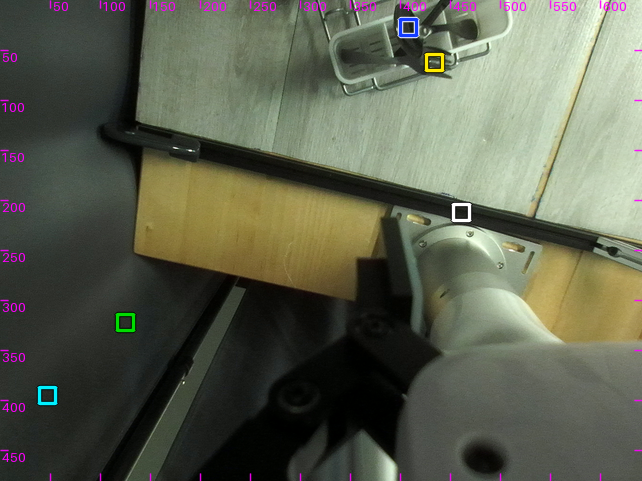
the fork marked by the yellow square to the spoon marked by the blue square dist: 3.8 cm.
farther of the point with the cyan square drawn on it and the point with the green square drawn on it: The point with the green square drawn on it.
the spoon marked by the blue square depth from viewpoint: 37.2 cm.
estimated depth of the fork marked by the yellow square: 39.2 cm.
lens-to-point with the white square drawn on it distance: 55.5 cm.
